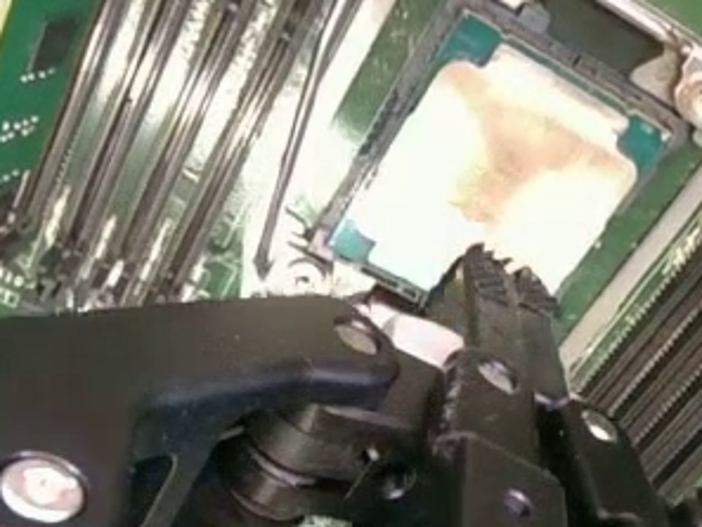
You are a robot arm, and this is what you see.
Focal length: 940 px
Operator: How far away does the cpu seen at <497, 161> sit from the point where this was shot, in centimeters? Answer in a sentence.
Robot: The distance between the lens and the cpu seen at <497, 161> is 17.4 centimeters.
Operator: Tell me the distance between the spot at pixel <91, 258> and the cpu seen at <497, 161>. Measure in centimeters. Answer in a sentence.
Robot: The actual distance between the spot at pixel <91, 258> and the cpu seen at <497, 161> is close to 8.3 centimeters.
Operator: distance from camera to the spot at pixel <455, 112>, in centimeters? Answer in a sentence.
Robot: The spot at pixel <455, 112> lies at roughly 17.1 centimeters from the camera.
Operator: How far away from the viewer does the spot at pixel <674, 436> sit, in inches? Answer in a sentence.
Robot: The distance from the camera to the spot at pixel <674, 436> is 8.2 inches.
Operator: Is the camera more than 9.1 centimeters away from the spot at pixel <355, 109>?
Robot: Yes.
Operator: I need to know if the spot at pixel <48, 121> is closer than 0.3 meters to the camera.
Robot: Yes.
